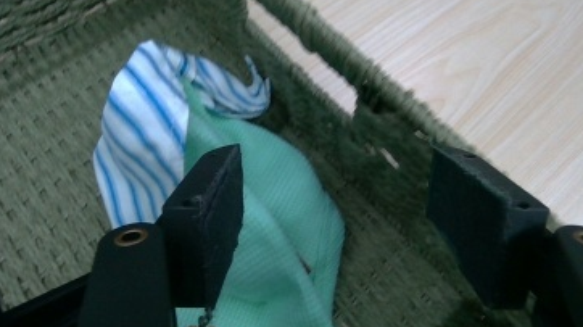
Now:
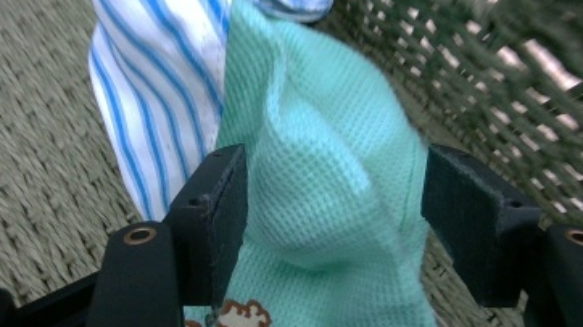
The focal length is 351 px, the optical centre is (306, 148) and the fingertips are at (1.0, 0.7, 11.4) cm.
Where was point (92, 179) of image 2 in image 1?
[90, 240]
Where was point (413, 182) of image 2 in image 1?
[323, 233]
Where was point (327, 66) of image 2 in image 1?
[262, 153]
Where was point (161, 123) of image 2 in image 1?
[144, 200]
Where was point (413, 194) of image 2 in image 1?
[323, 242]
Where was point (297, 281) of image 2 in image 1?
[244, 311]
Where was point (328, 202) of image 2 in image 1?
[256, 250]
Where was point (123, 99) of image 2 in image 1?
[118, 183]
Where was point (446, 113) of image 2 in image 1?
[354, 179]
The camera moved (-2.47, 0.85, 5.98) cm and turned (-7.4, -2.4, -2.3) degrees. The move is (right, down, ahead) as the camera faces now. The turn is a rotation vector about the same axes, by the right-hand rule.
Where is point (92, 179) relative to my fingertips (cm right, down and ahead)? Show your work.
Match in image 1: (90, 240)
Lens distortion: small, but the shift is too small to rely on once the turn is undone
Depth ≈ 16.1 cm
Right of the camera = (x − centre x) × depth ÷ focal length = (92 − 306) × 16.1 ÷ 351 = -9.8 cm
Down from the camera = (y − centre y) × depth ÷ focal length = (179 − 148) × 16.1 ÷ 351 = 1.4 cm
Offset = (right, down, depth) − fingertips = (-9.8, 1.4, 16.1) − (1.0, 0.7, 11.4) = (-10.8, 0.7, 4.7) cm
Between the fingers? no
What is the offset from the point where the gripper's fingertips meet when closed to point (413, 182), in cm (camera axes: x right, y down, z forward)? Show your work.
Match in image 1: (323, 233)
Lens distortion: small
Corrected for the turn = (323, 233) rotated by (7.4, 2.4, 2.3) degrees = (335, 187)
Disparity in x = 335 − 413 = -78 px
Pixels from centre = 335 − 306 = 29 px
Depth = (focal length × move right − pixels from centre × move ahead) ÷ disparity = (351 × (-2.47) − 29 × 5.98) ÷ (-78) = (-866.97 − 173.42) ÷ (-78) = -1040.39 ÷ (-78) = 13.3 cm
Right of the camera = (x − centre x) × depth ÷ focal length = (413 − 306) × 13.3 ÷ 351 = 4.1 cm
Down from the camera = (y − centre y) × depth ÷ focal length = (182 − 148) × 13.3 ÷ 351 = 1.3 cm
Offset = (right, down, depth) − fingertips = (4.1, 1.3, 13.3) − (1.0, 0.7, 11.4) = (3.1, 0.6, 1.9) cm
Between the fingers? no
